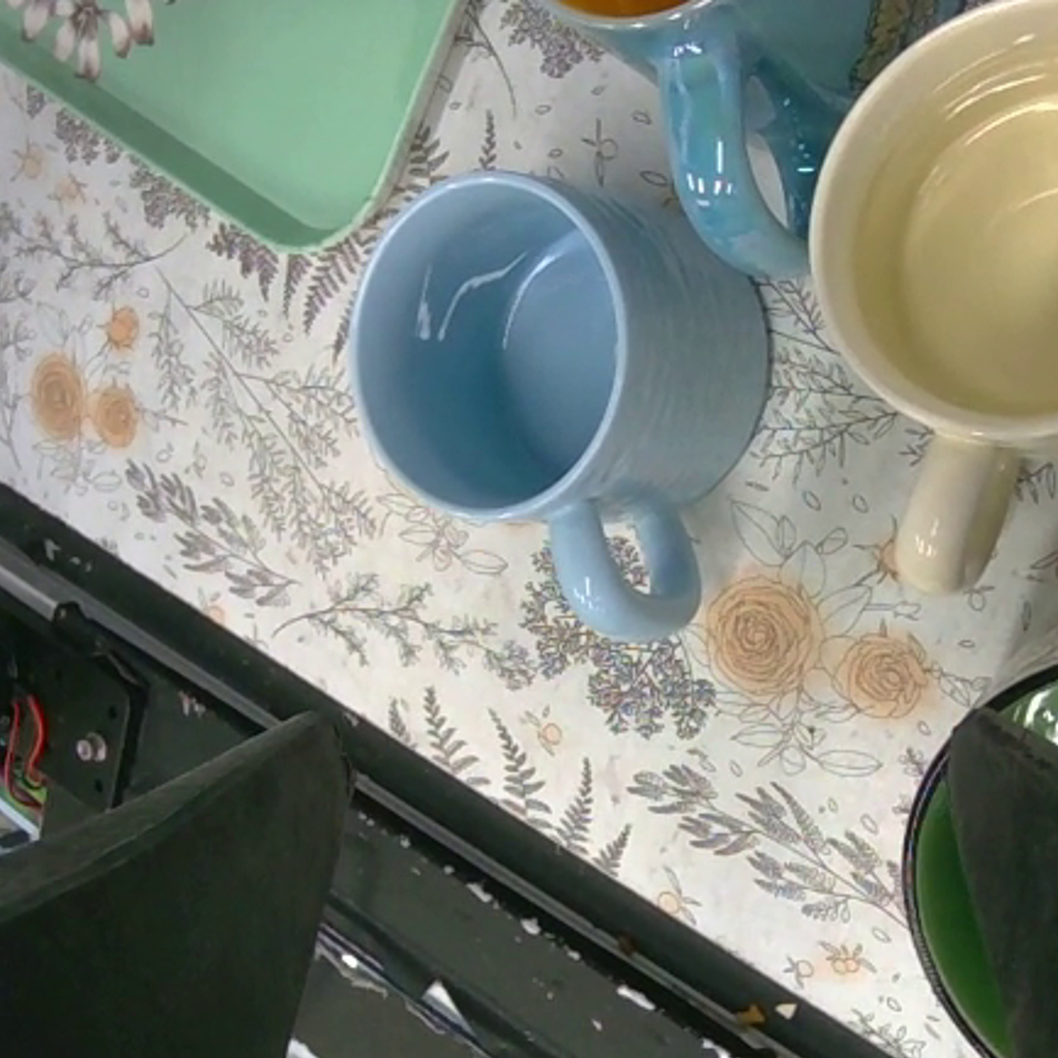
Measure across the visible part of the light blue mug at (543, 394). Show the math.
Real span ~ 12.0 cm
Edge pixels: (353, 332), (738, 458)
Apparent span = sqrt((738 - 353)**2 + (458 - 332)**2) = 405 px
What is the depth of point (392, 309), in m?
0.304
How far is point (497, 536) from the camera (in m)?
0.387
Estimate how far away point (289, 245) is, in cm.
39.0
